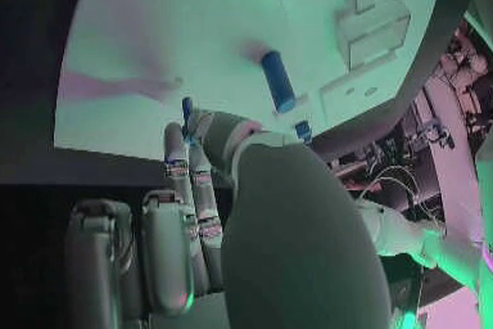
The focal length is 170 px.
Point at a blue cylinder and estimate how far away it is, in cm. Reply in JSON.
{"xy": [283, 94], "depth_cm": 11.2}
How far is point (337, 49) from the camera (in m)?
0.133
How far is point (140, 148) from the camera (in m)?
0.199
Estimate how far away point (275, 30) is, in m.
0.109
